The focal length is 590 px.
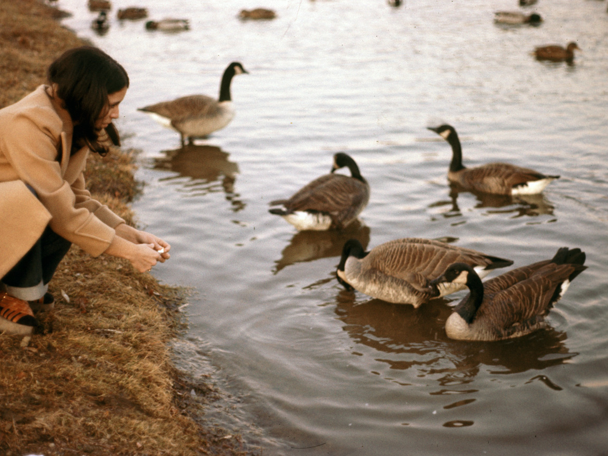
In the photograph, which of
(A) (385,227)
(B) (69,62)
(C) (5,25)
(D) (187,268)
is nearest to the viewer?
(B) (69,62)

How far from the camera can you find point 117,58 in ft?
72.9

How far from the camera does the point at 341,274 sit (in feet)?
23.5

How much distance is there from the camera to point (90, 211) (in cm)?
435

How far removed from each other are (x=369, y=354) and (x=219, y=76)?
1492 cm

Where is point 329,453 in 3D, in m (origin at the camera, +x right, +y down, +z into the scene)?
(0.19, 1.69, 4.41)

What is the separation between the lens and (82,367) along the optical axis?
4.27 meters

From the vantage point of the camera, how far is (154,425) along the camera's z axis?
13.0 ft

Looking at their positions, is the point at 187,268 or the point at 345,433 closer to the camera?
the point at 345,433

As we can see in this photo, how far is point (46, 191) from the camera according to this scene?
3684 millimetres

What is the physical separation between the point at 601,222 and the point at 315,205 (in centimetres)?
420

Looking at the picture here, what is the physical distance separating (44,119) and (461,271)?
4461 mm

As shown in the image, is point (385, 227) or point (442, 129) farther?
point (442, 129)

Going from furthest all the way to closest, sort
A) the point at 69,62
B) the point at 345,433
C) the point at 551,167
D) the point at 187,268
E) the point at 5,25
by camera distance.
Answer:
the point at 5,25 → the point at 551,167 → the point at 187,268 → the point at 345,433 → the point at 69,62

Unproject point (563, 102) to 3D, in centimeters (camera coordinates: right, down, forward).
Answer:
(632, -306, 1436)

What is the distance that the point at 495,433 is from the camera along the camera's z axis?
15.4 ft

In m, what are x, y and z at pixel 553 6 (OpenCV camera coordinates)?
(12.44, -11.09, 29.46)

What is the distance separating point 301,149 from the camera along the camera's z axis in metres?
12.1

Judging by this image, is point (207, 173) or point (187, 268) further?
point (207, 173)

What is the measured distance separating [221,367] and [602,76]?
15.1 m

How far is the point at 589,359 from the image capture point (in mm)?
5649

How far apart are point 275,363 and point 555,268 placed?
3.26 meters

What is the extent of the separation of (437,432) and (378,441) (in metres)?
0.49
